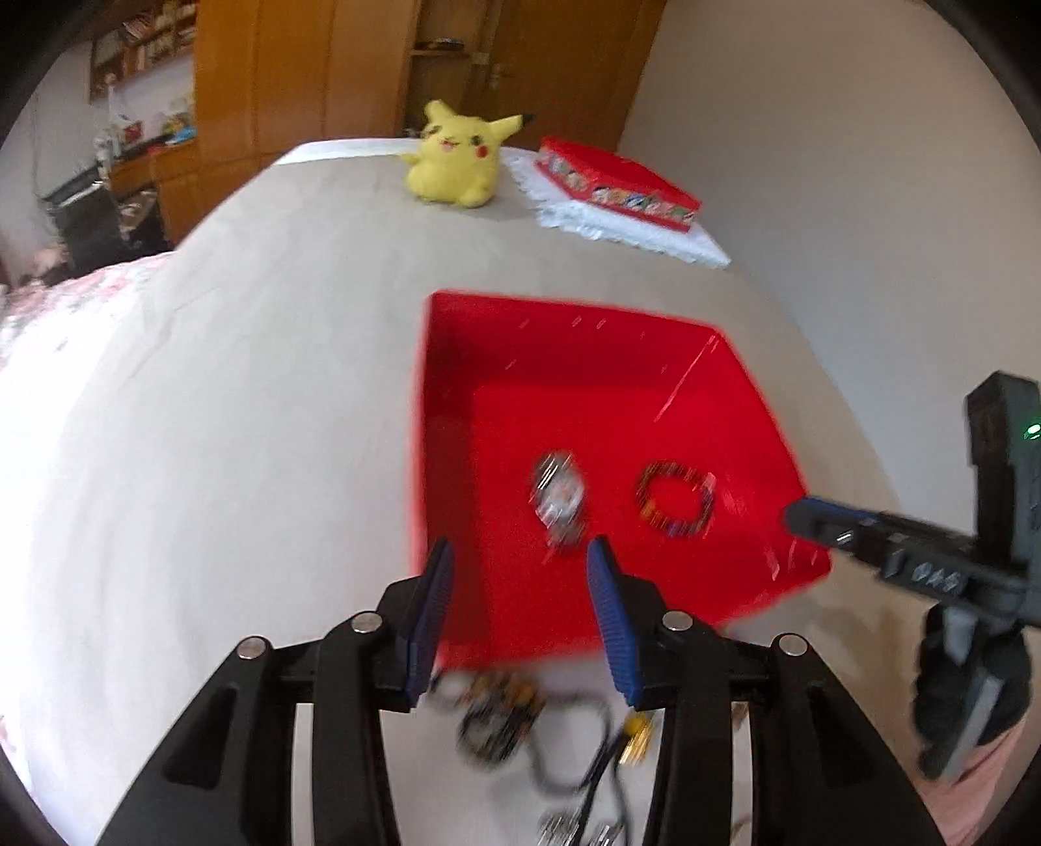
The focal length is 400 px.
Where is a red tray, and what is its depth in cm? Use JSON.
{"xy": [449, 390], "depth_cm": 29.4}
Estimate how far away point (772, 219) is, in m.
1.029
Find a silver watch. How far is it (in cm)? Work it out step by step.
Position in the image: (559, 500)
Endpoints: (558, 453), (558, 546)
Apparent size = 546 - 453 = 93 px
Actual size ≈ 5.8 cm
Depth = focal length × actual size / apparent size = 400 × 5.8 / 93 = 24.9 cm
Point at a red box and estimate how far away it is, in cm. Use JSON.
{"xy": [618, 182], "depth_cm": 50.7}
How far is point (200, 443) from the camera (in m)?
0.219
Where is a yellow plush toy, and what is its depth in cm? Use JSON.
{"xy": [455, 156], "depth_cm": 41.2}
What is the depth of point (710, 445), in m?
0.316
